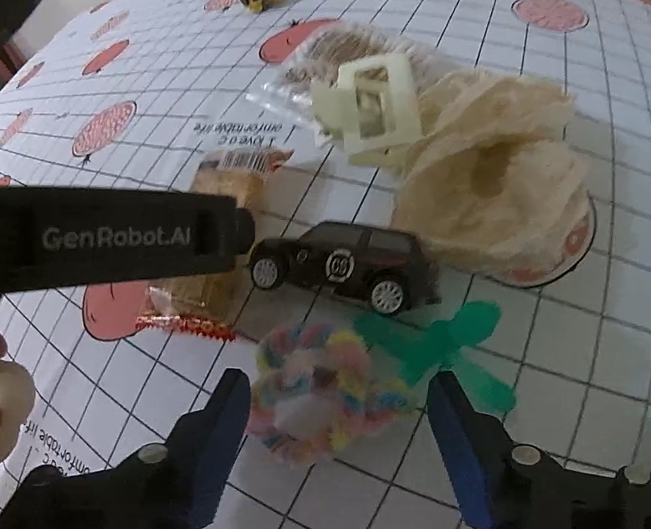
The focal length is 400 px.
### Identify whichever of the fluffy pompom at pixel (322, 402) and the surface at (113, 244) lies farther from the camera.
fluffy pompom at pixel (322, 402)

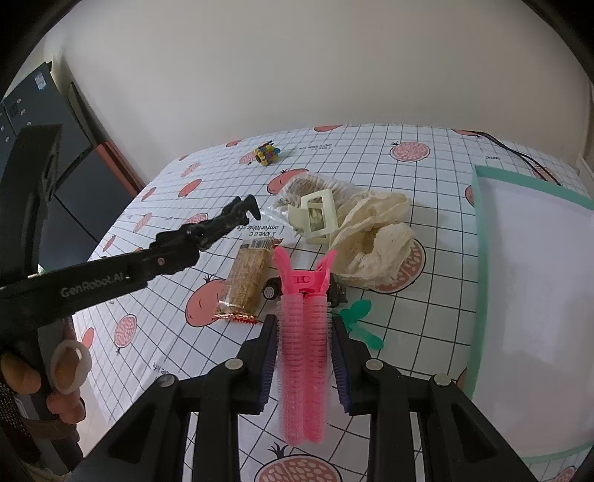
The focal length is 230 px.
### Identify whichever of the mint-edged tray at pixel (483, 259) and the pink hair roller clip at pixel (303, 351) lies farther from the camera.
mint-edged tray

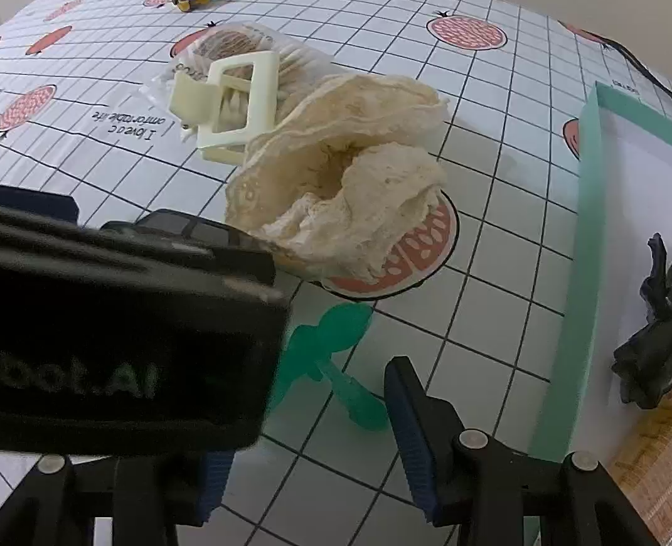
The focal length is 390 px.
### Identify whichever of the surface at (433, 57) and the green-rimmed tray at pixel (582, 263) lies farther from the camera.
surface at (433, 57)

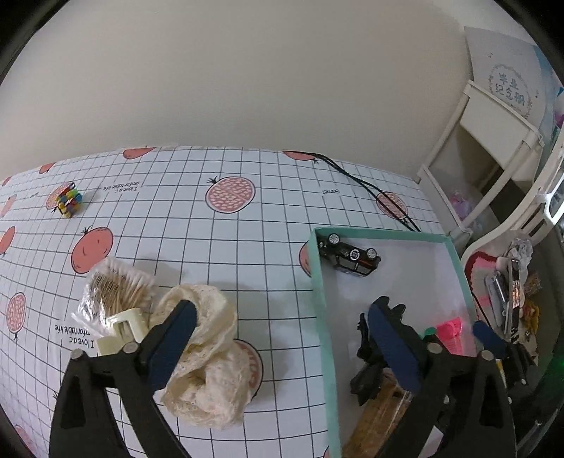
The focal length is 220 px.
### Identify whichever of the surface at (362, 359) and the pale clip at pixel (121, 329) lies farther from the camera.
surface at (362, 359)

